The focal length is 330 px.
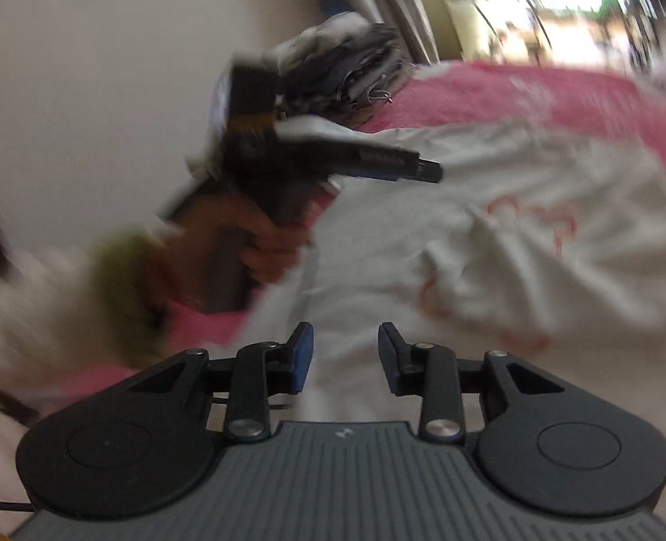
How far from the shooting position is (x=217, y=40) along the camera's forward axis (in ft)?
3.714

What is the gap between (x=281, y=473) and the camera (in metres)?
0.049

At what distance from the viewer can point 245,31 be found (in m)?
1.199

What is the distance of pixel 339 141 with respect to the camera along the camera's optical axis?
18.2 centimetres

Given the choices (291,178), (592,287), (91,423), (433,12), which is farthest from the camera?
(433,12)

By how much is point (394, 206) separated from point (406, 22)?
4.856ft

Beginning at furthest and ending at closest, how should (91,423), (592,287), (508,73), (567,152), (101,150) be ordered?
(101,150) > (508,73) > (567,152) > (592,287) > (91,423)

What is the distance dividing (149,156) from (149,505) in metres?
1.366

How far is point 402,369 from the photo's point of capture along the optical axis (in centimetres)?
9.5

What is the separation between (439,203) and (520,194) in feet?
0.357

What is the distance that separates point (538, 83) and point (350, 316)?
0.598 metres

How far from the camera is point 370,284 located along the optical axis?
0.386 meters

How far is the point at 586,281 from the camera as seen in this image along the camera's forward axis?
0.254 meters

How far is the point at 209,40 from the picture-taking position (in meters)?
1.109

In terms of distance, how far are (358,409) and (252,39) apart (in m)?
1.564

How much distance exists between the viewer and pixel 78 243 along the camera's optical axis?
1008 mm

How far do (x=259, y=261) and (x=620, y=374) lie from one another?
0.981ft

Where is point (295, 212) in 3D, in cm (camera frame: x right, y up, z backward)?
(-2.3, 3.6, -20.5)

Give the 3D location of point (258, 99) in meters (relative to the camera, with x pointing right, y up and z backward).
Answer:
(-0.057, 0.128, -0.224)

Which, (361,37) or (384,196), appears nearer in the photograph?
(384,196)

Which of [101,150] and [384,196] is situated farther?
[101,150]

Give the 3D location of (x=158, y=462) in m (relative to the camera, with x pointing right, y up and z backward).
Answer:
(-0.031, -0.034, -0.046)

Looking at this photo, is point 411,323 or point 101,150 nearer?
point 411,323
